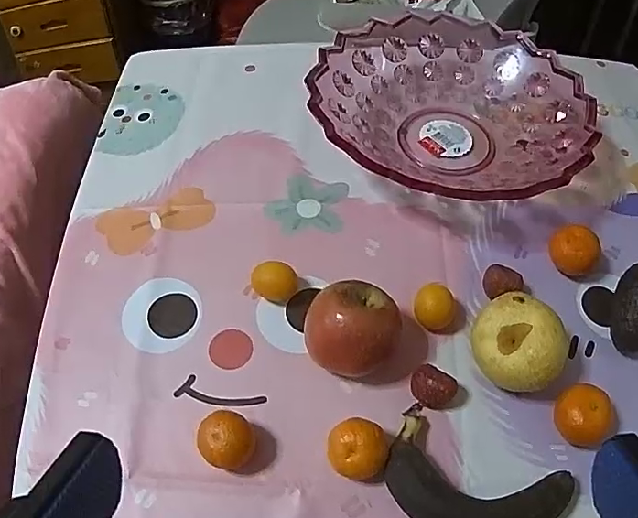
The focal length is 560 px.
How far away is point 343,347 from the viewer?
14.48 inches

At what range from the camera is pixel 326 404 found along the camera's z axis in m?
0.391

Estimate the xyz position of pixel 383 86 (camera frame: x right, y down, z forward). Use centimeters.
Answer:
(6.5, -17.7, 55.8)

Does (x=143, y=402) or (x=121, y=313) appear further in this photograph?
(x=121, y=313)

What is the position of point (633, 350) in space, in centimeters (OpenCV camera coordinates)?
(24.7, 7.0, 39.1)

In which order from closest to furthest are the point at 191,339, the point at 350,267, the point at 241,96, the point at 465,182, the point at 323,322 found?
1. the point at 323,322
2. the point at 191,339
3. the point at 350,267
4. the point at 465,182
5. the point at 241,96

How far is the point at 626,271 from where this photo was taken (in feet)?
1.333

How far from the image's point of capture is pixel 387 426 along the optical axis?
38.0 centimetres

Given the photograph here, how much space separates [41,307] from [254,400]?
445 mm

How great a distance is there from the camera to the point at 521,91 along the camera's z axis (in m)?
0.542

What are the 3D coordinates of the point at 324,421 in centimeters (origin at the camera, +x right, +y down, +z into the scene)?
(0.3, 11.3, 38.3)

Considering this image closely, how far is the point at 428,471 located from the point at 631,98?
0.524m

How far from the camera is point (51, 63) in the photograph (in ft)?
4.672

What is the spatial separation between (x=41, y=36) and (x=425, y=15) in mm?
1238

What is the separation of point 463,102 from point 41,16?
4.134 ft

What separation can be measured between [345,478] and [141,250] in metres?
0.256

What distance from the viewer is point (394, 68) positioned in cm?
56.3

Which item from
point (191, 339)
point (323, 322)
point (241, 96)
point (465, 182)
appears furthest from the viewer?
point (241, 96)

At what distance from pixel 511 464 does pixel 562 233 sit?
0.194 metres

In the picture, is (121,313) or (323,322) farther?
(121,313)

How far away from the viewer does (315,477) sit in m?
0.361

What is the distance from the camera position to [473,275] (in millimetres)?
451
